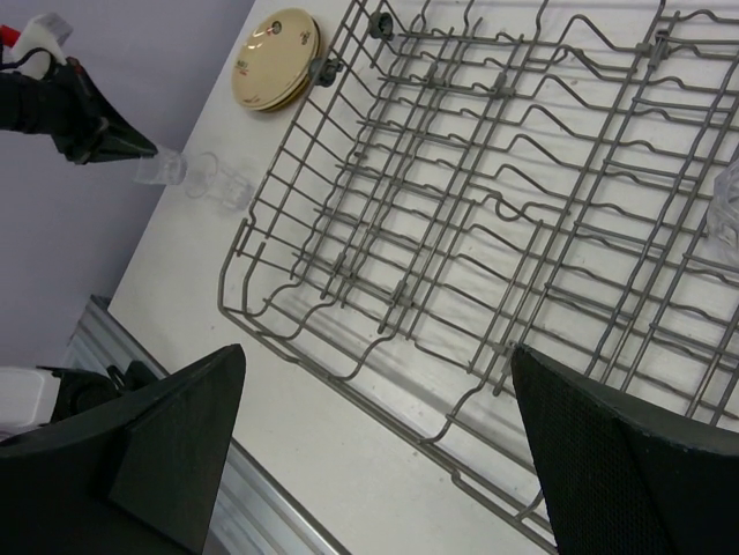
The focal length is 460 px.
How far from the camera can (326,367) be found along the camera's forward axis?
1.608ft

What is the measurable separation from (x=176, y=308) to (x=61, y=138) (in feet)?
0.836

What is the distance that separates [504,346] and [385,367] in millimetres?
123

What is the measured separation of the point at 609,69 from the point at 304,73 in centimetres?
37.3

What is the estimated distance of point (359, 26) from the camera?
592 millimetres

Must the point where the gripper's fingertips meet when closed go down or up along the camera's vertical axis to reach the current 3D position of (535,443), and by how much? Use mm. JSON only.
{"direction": "down", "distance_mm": 25}

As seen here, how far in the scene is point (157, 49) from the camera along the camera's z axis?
2.284 feet

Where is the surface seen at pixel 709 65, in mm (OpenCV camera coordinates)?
(268, -177, 363)

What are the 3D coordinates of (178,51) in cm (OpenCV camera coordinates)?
(-32.0, -37.2, 71.8)

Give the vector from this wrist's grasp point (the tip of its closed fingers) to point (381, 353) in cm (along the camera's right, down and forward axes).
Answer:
(0.4, 5.1, 30.8)

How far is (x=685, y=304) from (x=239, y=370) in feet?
1.085

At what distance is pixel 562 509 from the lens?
0.105m

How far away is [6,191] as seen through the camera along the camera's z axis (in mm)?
624

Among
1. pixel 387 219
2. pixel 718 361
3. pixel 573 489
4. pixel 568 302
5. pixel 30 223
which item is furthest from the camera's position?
pixel 30 223

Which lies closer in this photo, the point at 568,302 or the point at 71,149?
the point at 568,302

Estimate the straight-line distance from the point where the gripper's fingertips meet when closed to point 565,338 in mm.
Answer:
271

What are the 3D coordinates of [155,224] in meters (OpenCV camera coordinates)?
(-0.362, -0.097, 0.730)

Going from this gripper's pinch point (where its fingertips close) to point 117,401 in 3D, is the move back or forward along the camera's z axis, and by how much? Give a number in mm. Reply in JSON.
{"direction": "back", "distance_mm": 56}

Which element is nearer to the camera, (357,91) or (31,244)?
(357,91)

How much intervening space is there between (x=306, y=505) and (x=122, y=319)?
452 millimetres

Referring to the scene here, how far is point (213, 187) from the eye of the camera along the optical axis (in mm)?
671

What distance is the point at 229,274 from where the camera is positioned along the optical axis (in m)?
0.608

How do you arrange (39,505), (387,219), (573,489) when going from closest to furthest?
(39,505) → (573,489) → (387,219)

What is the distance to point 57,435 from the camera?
0.075 meters

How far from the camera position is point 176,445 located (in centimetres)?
9.9

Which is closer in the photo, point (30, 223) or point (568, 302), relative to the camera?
point (568, 302)

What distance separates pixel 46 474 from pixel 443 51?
1.769ft
